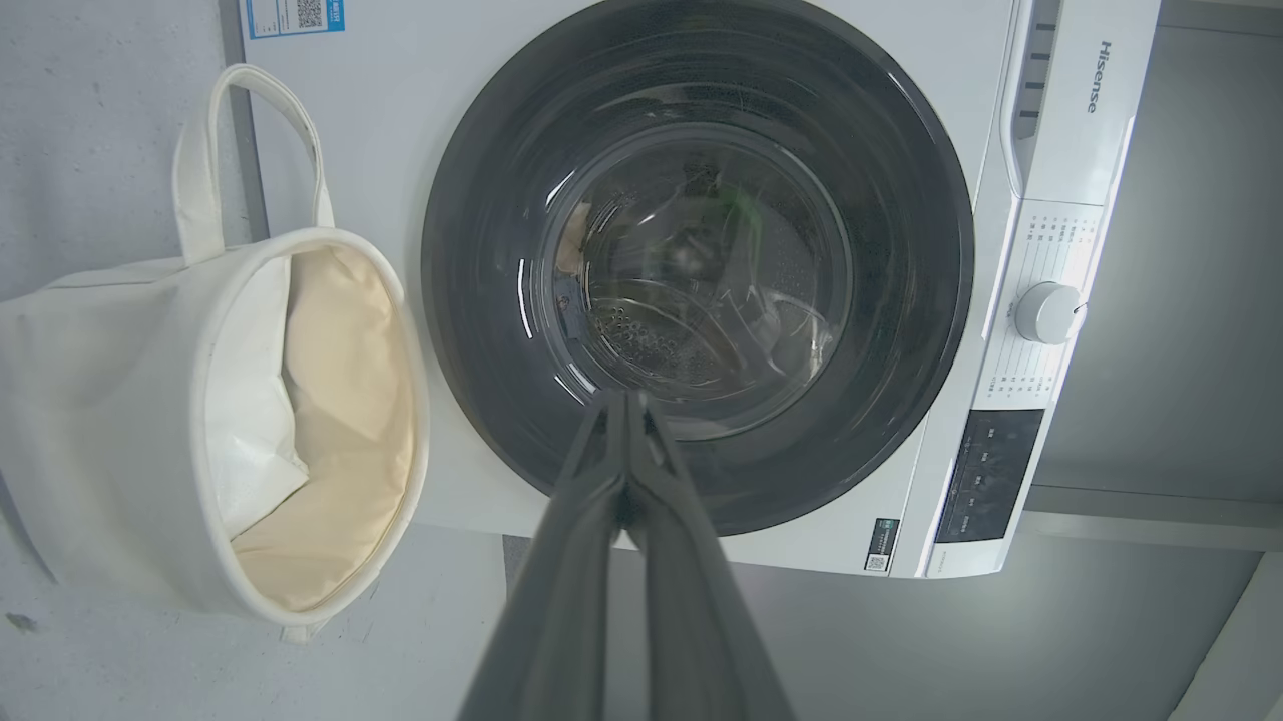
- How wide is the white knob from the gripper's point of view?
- Roughly 1.9 inches
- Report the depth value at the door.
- Roughly 15.4 inches
